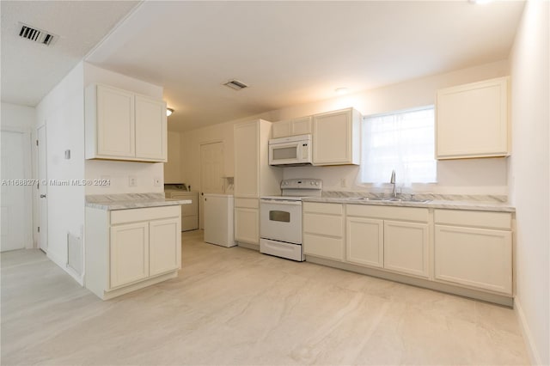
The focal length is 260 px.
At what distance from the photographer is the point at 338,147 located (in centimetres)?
361

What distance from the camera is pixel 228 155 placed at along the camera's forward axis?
221 inches

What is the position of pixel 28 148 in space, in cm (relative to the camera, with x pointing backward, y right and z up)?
(-429, -409, 58)

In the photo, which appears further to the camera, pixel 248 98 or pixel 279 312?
pixel 248 98

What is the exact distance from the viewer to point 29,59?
2.76m

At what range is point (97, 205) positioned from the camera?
8.19ft

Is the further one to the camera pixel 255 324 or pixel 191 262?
pixel 191 262

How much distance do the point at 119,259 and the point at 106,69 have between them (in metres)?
2.11

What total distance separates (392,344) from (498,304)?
4.48 ft

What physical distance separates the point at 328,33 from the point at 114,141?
2390mm

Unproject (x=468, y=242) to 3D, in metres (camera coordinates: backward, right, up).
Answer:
(-2.43, 1.82, -0.56)

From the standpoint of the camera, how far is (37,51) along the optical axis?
261cm

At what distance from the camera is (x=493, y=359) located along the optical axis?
1611 millimetres

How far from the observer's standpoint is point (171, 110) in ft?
15.0

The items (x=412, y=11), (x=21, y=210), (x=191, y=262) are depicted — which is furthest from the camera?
(x=21, y=210)

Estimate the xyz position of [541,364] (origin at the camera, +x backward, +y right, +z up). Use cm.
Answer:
(-137, 141, -96)

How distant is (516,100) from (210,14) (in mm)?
2660

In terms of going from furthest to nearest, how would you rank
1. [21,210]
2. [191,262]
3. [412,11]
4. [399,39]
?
[21,210], [191,262], [399,39], [412,11]

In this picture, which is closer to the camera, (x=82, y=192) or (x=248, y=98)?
(x=82, y=192)

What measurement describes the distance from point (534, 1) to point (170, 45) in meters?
2.78

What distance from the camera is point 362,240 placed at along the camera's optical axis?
3094 millimetres

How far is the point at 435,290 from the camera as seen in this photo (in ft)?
8.70

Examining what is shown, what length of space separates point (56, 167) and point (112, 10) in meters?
2.57
